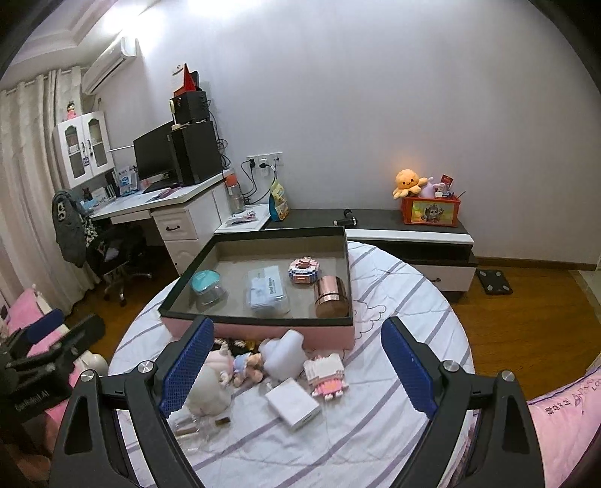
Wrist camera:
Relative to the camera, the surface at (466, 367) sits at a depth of 8.2 inches.
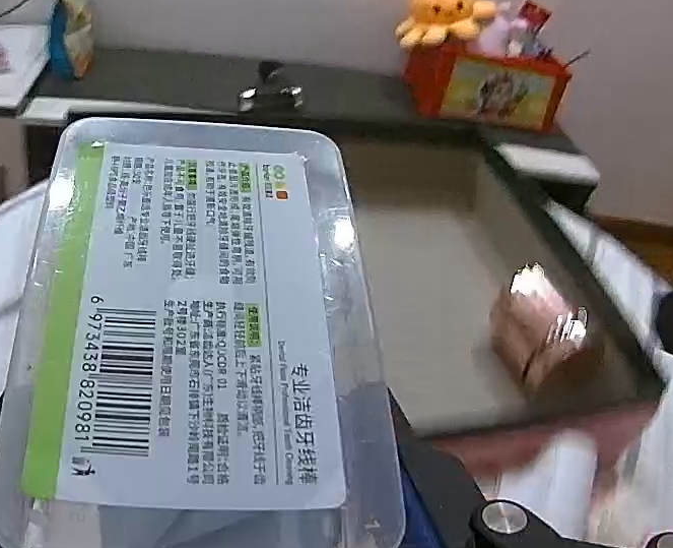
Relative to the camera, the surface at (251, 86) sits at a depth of 48.5 inches.
